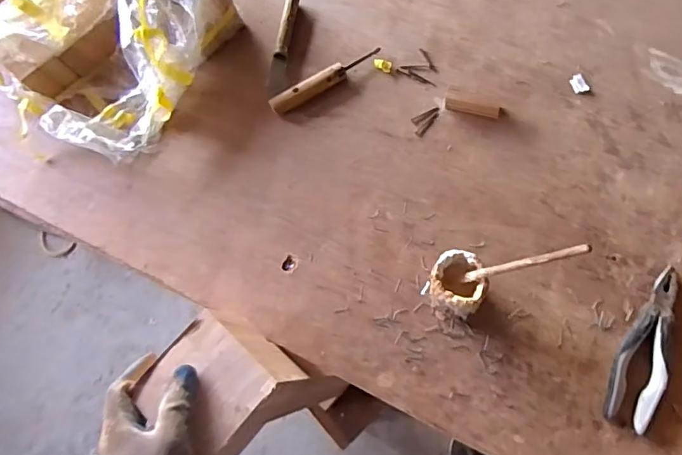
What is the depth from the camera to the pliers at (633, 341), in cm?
58.5
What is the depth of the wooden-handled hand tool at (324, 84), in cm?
74.5
